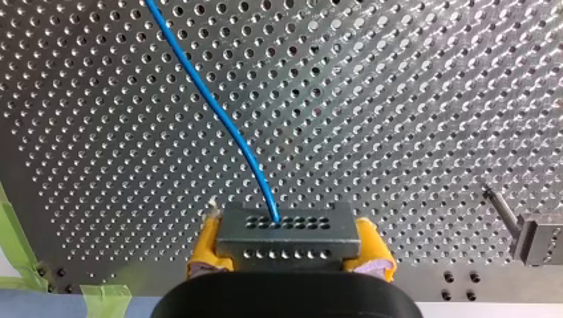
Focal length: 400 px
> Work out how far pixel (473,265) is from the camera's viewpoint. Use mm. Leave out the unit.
468
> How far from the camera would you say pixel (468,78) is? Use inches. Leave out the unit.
14.3
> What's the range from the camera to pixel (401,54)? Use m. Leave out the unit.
0.359
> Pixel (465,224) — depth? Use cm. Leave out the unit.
44.0
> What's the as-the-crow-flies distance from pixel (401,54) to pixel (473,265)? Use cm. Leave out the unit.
26.7
